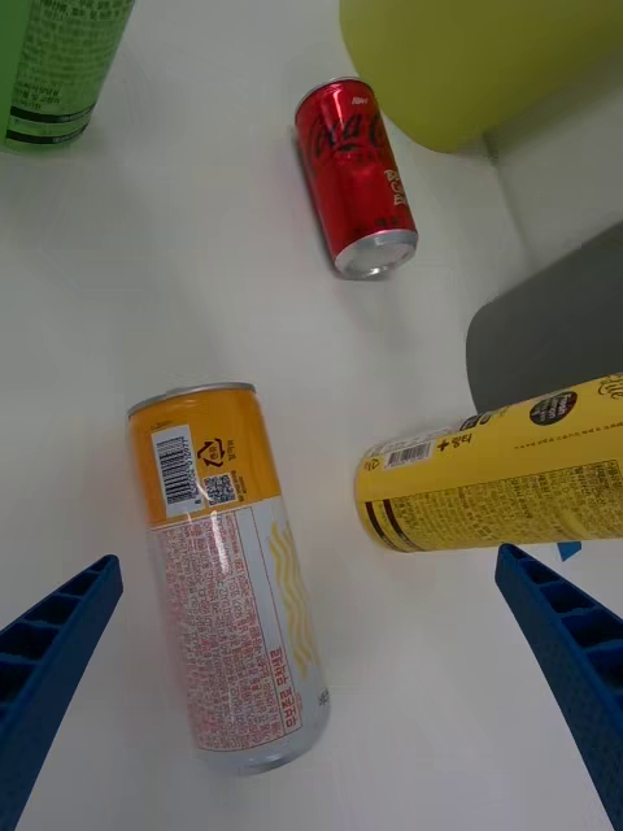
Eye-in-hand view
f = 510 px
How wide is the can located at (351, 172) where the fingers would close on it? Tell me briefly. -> The can located at (351, 172): about 5.2 centimetres.
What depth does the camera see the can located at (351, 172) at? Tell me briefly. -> Estimated at 29.0 centimetres.
